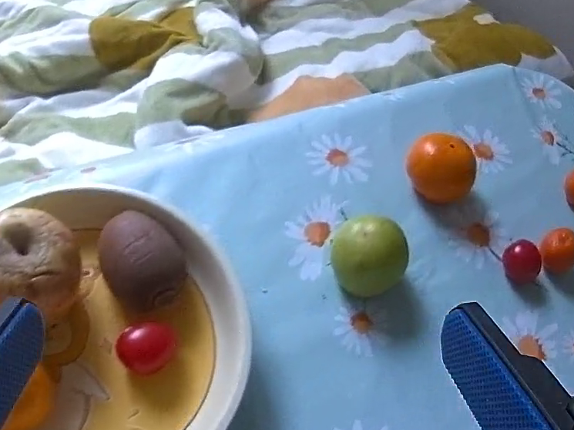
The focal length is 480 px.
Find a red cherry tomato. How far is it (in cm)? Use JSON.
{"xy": [147, 344], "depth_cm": 24.2}
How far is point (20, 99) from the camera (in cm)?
64.3
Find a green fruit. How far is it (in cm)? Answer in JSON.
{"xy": [370, 253], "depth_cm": 27.8}
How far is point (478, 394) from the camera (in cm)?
8.6
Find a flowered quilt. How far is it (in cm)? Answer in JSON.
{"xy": [23, 52], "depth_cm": 66.1}
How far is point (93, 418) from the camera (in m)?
0.232
